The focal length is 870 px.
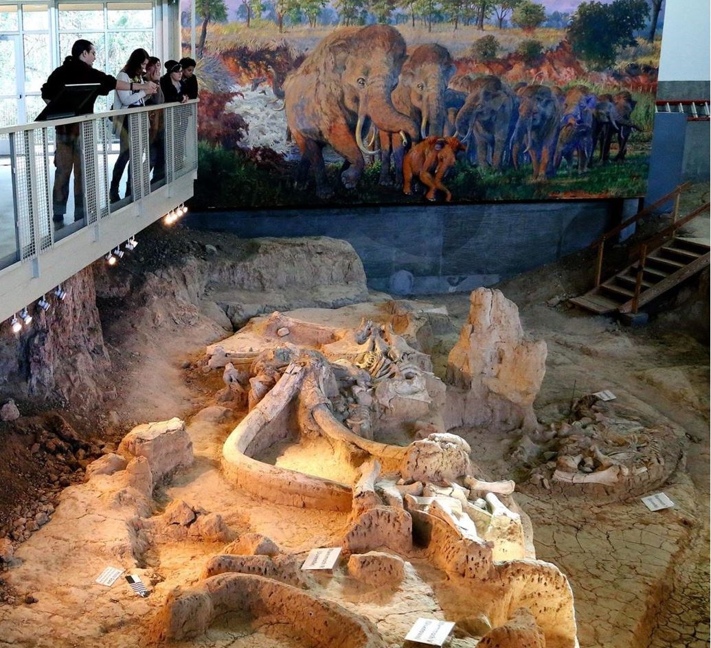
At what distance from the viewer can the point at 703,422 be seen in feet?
40.6

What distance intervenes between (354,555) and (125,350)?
19.5 ft

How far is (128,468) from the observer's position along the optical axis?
27.2ft

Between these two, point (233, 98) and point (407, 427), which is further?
point (233, 98)

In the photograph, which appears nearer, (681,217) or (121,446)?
(121,446)

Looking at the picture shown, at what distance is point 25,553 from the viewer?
278 inches

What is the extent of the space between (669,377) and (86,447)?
8.74 metres

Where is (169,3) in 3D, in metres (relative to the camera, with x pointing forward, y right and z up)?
(14.92, -3.18, 5.47)

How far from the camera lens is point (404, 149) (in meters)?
17.1

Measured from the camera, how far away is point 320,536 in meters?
7.68

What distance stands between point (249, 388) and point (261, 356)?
23.4 inches

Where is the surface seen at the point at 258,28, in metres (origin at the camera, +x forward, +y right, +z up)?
(15.88, -1.76, 5.37)

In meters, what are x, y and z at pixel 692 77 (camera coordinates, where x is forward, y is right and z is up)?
(18.36, 7.07, 5.17)

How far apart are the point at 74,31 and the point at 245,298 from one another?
16.0 feet

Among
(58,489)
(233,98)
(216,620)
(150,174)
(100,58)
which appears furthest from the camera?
(233,98)

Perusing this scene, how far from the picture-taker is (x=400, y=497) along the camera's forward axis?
7.68m

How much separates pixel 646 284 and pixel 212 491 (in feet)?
34.2

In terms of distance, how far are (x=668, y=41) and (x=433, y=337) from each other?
8.84 metres

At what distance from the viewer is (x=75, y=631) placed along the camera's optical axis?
609 centimetres

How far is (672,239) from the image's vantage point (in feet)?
55.0

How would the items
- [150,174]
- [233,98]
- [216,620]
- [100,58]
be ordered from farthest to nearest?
[233,98] > [100,58] > [150,174] > [216,620]

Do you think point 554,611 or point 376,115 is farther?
point 376,115

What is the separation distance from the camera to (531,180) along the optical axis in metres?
17.8
